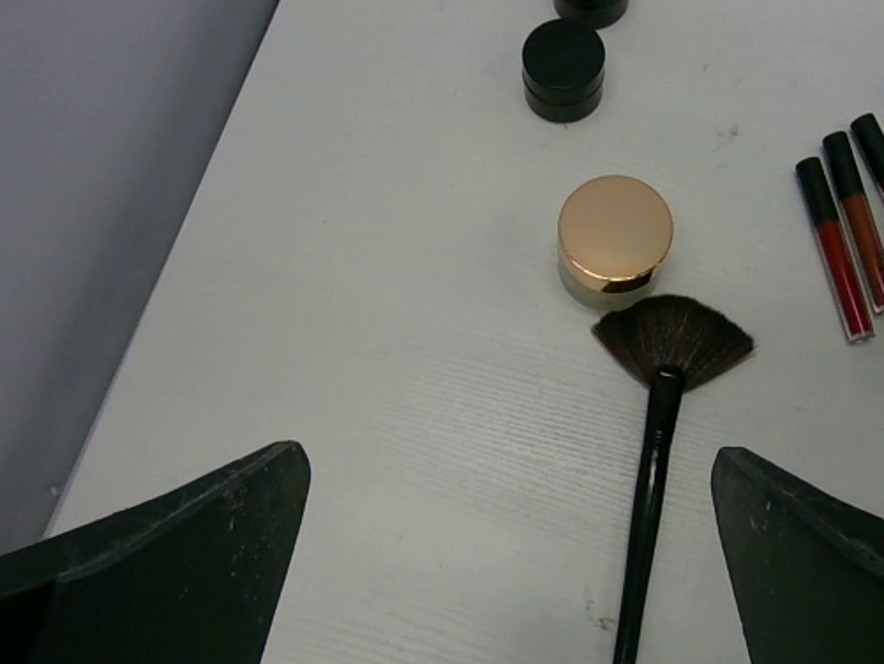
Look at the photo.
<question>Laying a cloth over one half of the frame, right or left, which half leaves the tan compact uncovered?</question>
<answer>Left.</answer>
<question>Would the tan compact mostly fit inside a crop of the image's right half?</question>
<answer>Yes.</answer>
